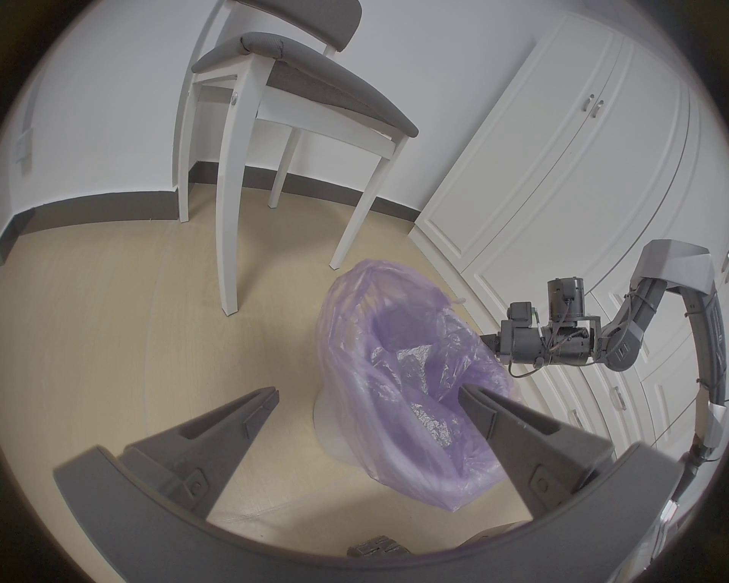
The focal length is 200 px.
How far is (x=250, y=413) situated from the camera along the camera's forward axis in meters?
0.06

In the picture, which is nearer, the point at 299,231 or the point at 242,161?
the point at 242,161

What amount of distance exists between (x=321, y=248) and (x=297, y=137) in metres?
0.38

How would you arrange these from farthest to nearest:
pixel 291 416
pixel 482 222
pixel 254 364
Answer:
pixel 482 222, pixel 254 364, pixel 291 416

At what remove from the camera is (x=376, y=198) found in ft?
3.48

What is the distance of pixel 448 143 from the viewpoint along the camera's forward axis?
0.92 metres

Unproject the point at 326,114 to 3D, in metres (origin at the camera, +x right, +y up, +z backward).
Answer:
(-0.049, 0.237, -0.203)

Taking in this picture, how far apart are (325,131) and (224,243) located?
0.21 metres

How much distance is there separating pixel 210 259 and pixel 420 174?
1136 mm

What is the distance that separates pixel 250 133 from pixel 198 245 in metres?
0.42

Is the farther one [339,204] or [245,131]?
[339,204]

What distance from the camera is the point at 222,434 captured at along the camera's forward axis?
0.156 ft

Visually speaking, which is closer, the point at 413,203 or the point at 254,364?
the point at 254,364

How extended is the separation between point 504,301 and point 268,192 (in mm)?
1095

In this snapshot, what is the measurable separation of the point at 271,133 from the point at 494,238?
0.99 m

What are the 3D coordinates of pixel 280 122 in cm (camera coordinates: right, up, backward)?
(-9.8, 20.0, -17.3)

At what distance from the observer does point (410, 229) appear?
120.4 centimetres

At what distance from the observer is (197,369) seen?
0.27m

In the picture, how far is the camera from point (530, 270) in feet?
1.99

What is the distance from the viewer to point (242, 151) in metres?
0.17

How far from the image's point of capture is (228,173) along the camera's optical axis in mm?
178

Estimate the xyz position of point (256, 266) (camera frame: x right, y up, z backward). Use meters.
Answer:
(-0.282, 0.071, -0.475)

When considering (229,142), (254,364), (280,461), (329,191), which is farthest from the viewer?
(329,191)
